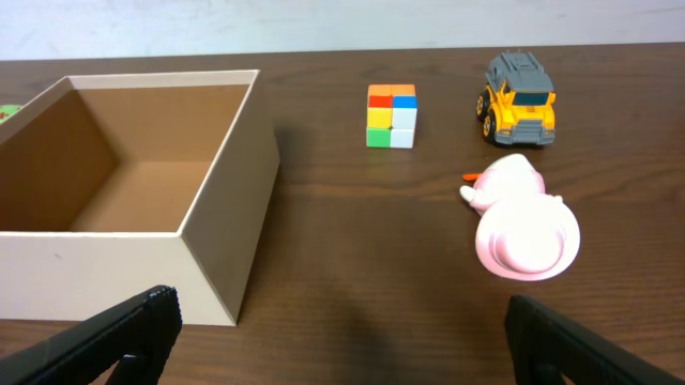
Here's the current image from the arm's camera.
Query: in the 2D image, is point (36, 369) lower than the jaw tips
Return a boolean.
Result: True.
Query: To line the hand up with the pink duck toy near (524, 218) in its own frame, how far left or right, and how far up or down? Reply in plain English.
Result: The gripper should go 121 millimetres to the right and 40 millimetres down.
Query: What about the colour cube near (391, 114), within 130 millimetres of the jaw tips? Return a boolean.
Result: false
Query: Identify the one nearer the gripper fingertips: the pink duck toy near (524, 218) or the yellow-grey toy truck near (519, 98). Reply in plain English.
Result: Pretty sure it's the pink duck toy.
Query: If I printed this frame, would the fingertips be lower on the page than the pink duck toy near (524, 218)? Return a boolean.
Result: True.
